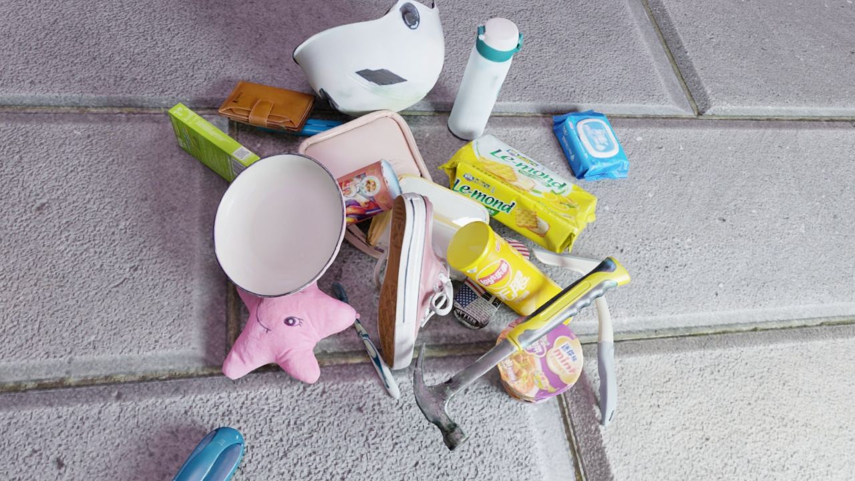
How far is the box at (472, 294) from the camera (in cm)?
92.1
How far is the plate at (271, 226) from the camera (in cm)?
80.0
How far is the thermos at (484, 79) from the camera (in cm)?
99.9
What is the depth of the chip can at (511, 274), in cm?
84.4
